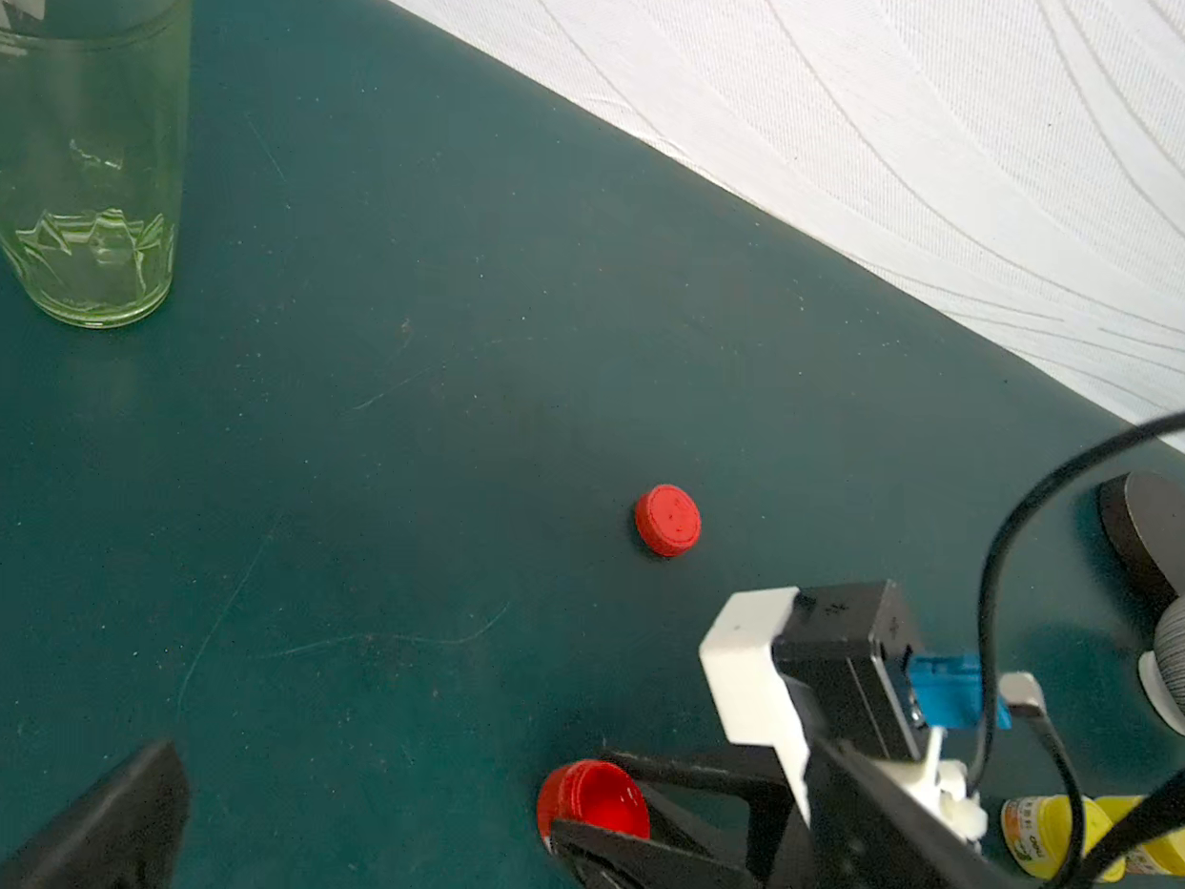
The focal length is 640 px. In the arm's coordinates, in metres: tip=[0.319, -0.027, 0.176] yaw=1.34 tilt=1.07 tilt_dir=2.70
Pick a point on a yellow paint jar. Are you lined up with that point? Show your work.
Yellow paint jar: pixel (1179, 856)
Spot straight below the gripper: (334, 825)
Offset right in the image ≈ 0.400 m
Offset up in the image ≈ -0.012 m
Image right, in the arm's axes = (cos(yaw), sin(yaw)) = (cos(1.34), sin(1.34)) = (0.229, 0.973)
Image up, in the arm's axes = (-sin(yaw), cos(yaw)) = (-0.973, 0.229)
Move = offset right × image right + offset up × image up = 0.400 × (0.229, 0.973) + (-0.012) × (-0.973, 0.229) = (0.103, 0.386) m
New position = tip + move = (0.319, -0.027) + (0.103, 0.386) = (0.422, 0.359) m
Length of the move = √(0.103² + 0.386²) = 0.400 m
Lined up (within 0.02 m)? 0.400 ≥ 0.02, so no
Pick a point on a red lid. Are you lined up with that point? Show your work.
Red lid: pixel (664, 509)
Spot straight below the gripper: (334, 825)
Offset right in the image ≈ 0.148 m
Offset up in the image ≈ 0.131 m
Image right, in the arm's axes = (cos(yaw), sin(yaw)) = (cos(1.34), sin(1.34)) = (0.229, 0.973)
Image up, in the arm's axes = (-sin(yaw), cos(yaw)) = (-0.973, 0.229)
Move = offset right × image right + offset up × image up = 0.148 × (0.229, 0.973) + 0.131 × (-0.973, 0.229) = (-0.094, 0.174) m
New position = tip + move = (0.319, -0.027) + (-0.094, 0.174) = (0.225, 0.147) m
Length of the move = √((-0.094)² + 0.174²) = 0.198 m
Lined up (within 0.02 m)? 0.198 ≥ 0.02, so no
